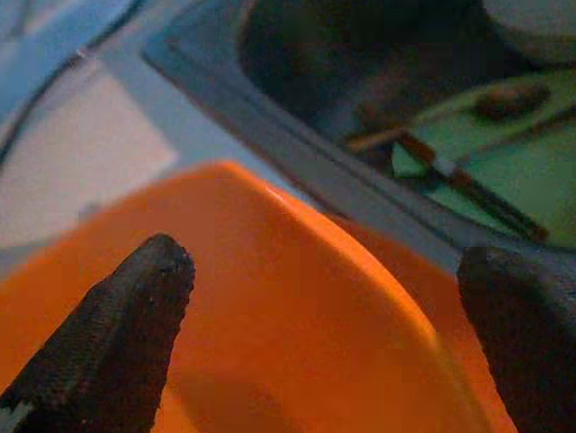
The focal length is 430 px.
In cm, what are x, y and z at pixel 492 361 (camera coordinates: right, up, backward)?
(4.2, -3.0, -8.8)

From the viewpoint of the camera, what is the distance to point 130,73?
1.127 feet

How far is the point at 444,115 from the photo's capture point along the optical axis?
41.6 centimetres

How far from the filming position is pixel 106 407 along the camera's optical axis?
0.06 meters

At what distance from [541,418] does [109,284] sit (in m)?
0.08

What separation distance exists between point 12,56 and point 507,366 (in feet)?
1.40

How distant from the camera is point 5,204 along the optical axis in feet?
1.01

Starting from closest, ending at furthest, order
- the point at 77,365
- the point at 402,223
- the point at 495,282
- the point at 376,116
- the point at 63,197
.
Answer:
1. the point at 77,365
2. the point at 495,282
3. the point at 402,223
4. the point at 63,197
5. the point at 376,116

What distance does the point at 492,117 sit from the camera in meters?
0.40

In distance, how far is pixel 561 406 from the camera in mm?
67

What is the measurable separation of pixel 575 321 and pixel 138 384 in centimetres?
7.1

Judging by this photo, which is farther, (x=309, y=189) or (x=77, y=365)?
(x=309, y=189)

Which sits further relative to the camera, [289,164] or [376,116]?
[376,116]

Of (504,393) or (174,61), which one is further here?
(174,61)

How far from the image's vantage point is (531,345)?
7.3cm

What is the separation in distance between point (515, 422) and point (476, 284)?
1.05 inches

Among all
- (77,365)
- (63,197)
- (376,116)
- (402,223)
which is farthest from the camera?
(376,116)

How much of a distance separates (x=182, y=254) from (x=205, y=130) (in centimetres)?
20.1

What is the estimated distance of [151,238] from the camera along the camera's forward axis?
97 millimetres

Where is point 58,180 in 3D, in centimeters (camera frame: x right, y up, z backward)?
(-16.2, 2.5, -30.4)

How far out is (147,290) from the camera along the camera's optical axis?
7.6 centimetres

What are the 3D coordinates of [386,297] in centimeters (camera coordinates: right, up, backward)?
(2.3, -1.9, -9.9)

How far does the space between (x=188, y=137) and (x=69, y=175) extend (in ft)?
0.31
